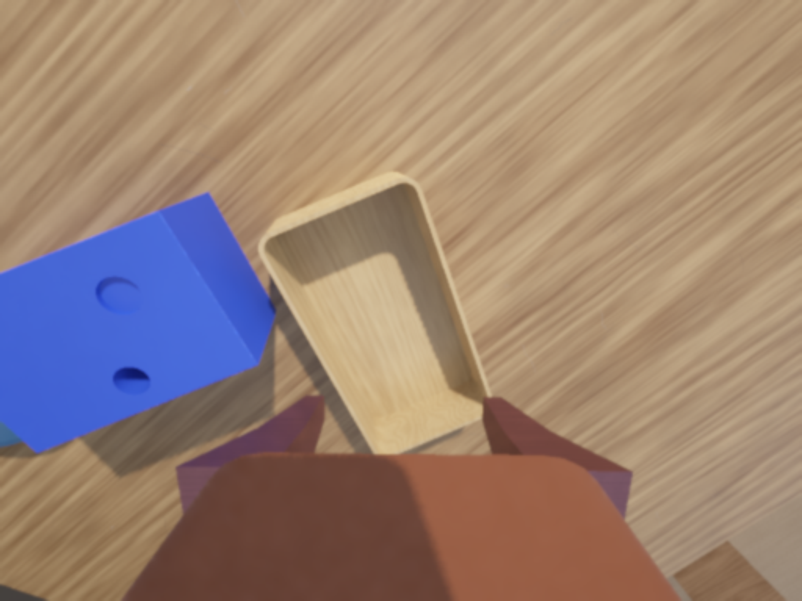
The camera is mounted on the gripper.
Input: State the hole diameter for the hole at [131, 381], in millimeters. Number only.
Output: 15
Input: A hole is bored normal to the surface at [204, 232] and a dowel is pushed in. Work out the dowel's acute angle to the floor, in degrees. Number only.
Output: 0
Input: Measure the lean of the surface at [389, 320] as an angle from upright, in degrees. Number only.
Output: 90
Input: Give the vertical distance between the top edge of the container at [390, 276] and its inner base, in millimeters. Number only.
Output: 36
